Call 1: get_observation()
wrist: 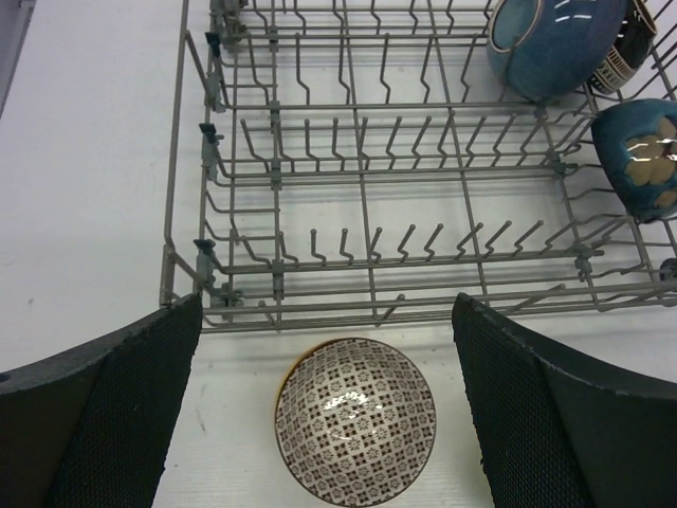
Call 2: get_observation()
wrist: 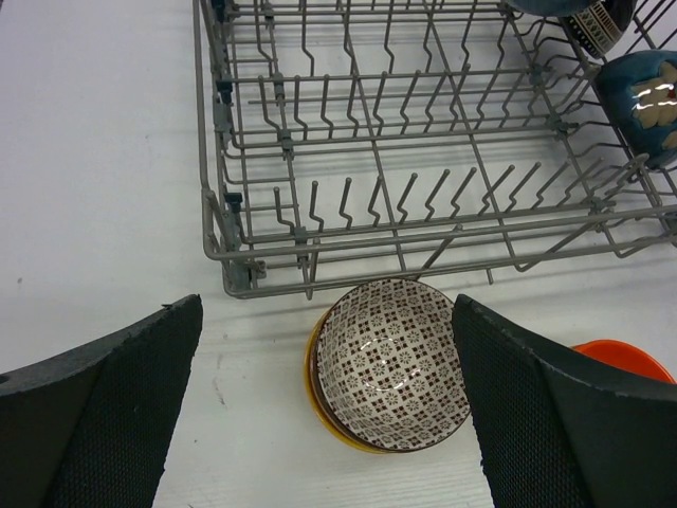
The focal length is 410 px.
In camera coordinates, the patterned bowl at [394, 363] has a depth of 338 mm.
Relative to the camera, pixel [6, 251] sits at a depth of 384 mm.
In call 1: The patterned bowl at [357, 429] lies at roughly 340 mm from the camera.
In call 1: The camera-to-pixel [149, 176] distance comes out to 459 mm.
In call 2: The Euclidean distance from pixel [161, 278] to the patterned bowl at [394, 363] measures 230 mm.
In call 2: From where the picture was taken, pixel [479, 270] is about 423 mm away.
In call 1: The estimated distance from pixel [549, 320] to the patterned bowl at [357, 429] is 239 mm.
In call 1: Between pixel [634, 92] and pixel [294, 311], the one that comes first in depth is pixel [294, 311].
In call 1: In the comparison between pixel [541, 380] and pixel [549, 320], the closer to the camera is pixel [541, 380].
